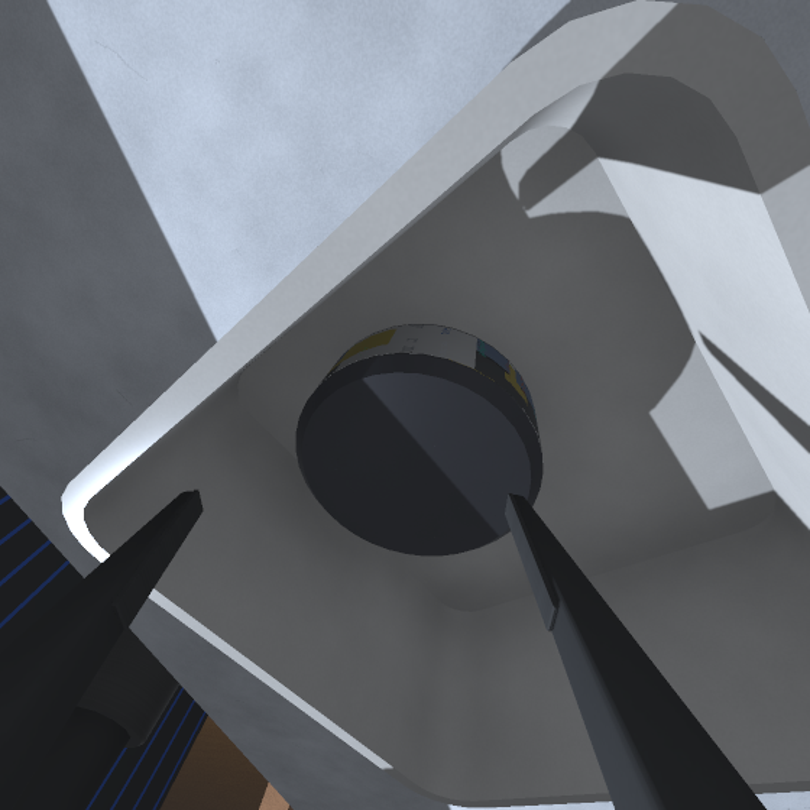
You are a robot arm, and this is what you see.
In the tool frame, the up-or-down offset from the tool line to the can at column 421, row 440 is 1.1 centimetres up.
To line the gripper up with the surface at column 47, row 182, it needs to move 11.4 centimetres left.
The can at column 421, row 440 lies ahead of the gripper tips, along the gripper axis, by 1.6 centimetres.
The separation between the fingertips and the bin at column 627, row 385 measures 10.2 centimetres.
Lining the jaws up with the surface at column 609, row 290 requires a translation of 8.0 centimetres right and 5.3 centimetres up.
